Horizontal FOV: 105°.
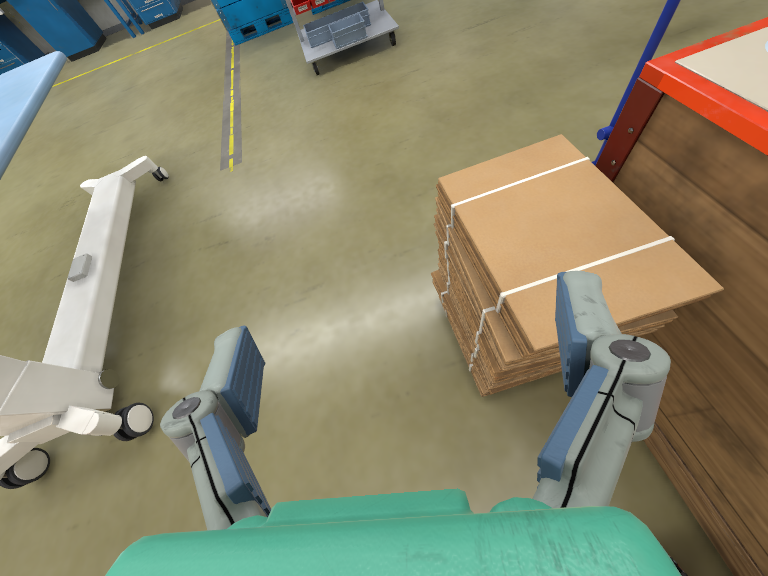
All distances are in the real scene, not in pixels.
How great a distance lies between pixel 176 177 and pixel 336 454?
2529mm

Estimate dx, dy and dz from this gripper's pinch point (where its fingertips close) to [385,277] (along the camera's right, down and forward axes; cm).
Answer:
(0.3, -6.9, 141.0)

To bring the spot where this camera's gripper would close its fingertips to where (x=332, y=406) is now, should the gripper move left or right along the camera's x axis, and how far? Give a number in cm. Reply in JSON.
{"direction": "left", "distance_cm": 22.6}

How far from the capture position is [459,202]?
71.3 cm

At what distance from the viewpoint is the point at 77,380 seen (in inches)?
52.37

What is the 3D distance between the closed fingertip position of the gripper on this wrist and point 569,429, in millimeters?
76

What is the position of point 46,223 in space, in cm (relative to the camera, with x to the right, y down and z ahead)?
(-286.9, -54.8, 251.3)

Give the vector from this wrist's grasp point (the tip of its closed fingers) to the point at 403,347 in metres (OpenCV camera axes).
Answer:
(0.083, 0.254, 1.207)

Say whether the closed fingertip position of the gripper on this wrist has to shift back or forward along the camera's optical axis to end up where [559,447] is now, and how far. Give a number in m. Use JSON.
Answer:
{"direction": "back", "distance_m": 0.070}

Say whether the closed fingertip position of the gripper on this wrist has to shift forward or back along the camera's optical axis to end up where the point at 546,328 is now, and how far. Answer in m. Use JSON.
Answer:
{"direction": "forward", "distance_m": 0.403}

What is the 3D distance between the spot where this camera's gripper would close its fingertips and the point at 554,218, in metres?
0.65

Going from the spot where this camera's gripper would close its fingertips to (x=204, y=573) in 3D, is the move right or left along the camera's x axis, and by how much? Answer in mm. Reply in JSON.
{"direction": "left", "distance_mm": 28}

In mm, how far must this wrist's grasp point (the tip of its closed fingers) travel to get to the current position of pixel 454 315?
1010

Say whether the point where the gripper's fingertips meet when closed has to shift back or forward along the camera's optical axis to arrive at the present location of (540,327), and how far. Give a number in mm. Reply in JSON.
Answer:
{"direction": "forward", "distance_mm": 406}

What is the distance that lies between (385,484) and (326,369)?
1.695 ft

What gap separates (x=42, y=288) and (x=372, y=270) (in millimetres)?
2410

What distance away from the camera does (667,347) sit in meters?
0.78

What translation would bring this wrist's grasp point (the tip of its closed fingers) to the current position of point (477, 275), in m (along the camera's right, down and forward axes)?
(0.216, -0.044, 0.574)

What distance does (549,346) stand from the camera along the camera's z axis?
0.52 metres

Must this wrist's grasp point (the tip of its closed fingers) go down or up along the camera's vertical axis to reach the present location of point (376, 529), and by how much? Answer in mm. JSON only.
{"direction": "down", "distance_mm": 16}
